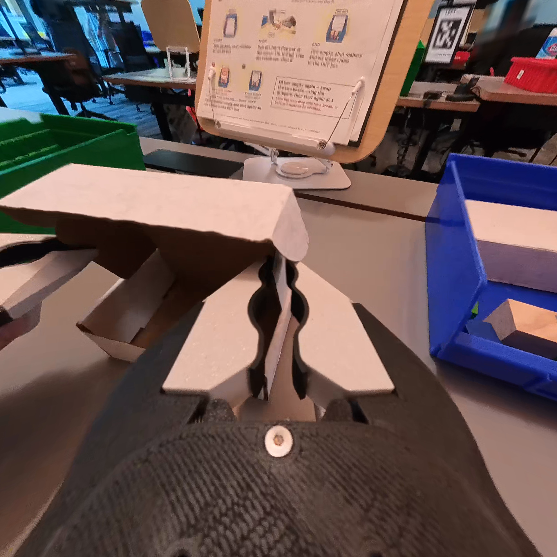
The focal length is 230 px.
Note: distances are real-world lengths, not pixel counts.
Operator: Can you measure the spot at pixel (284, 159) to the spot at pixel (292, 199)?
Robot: roughly 50.5 centimetres
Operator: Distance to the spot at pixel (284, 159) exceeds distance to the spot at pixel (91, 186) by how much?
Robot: roughly 43.2 centimetres
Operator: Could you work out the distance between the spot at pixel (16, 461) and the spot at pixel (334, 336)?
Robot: roughly 24.5 centimetres
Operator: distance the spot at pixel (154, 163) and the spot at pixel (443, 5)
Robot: roughly 243.3 centimetres
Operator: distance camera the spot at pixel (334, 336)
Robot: roughly 8.0 centimetres
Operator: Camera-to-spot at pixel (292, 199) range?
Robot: roughly 12.5 centimetres
